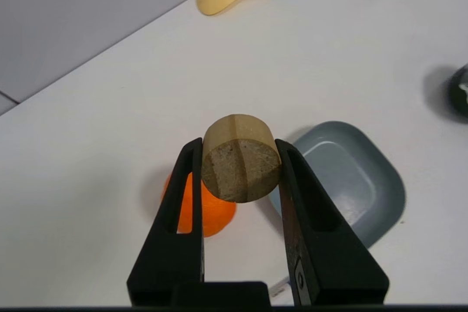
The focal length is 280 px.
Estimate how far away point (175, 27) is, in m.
0.36
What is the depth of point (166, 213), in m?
0.08
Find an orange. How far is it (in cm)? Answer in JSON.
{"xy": [219, 210], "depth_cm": 25.0}
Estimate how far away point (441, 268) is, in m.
0.31
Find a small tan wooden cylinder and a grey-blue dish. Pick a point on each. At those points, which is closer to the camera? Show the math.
Small tan wooden cylinder: pixel (240, 167), depth ≈ 10.7 cm
Grey-blue dish: pixel (356, 174), depth ≈ 32.2 cm
Depths: 10.7 < 32.2
Closer: small tan wooden cylinder
